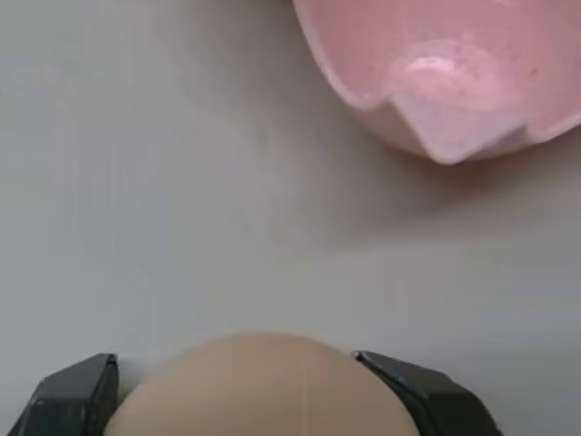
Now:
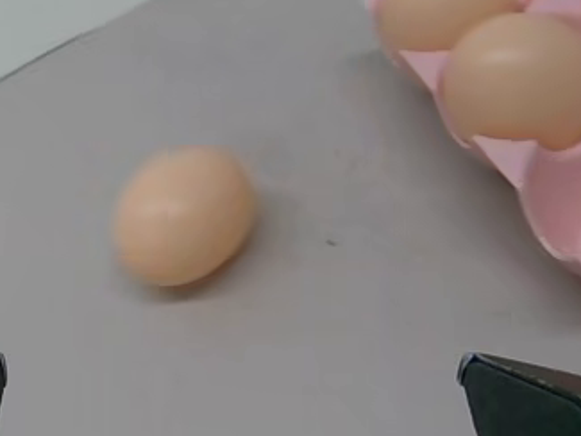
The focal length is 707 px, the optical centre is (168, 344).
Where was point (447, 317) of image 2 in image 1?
[177, 216]
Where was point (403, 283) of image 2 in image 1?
[104, 156]
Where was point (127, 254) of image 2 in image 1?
out of view
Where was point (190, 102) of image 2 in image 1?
out of view
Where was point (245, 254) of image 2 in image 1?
out of view
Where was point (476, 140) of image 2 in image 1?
out of view
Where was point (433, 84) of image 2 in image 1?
out of view
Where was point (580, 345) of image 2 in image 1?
[391, 262]
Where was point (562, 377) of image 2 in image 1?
on the gripper
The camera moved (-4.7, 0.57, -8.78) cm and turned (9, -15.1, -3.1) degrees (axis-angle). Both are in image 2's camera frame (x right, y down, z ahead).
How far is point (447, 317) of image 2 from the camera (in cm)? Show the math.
Same point in image 1: (177, 216)
Lens distortion: small
Corrected for the turn = (177, 216) rotated by (-9, 15.1, 3.1) degrees = (371, 332)
Disparity in x = 371 − 447 = -76 px
Pixels from centre = 371 − 168 = 203 px
Depth = (focal length × move right − pixels from centre × move ahead) ÷ disparity = (707 × (-4.7) − 203 × (-8.78)) ÷ (-76) = (-3322.9 − (-1782.34)) ÷ (-76) = -1540.56 ÷ (-76) = 20.3 cm
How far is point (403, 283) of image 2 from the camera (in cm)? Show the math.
Same point in image 1: (104, 156)
Lens distortion: small
Corrected for the turn = (104, 156) rotated by (-9, 15.1, 3.1) degrees = (298, 272)
Disparity in x = 298 − 403 = -105 px
Pixels from centre = 298 − 168 = 130 px
Depth = (focal length × move right − pixels from centre × move ahead) ÷ disparity = (707 × (-4.7) − 130 × (-8.78)) ÷ (-105) = (-3322.9 − (-1141.4)) ÷ (-105) = -2181.5 ÷ (-105) = 20.8 cm
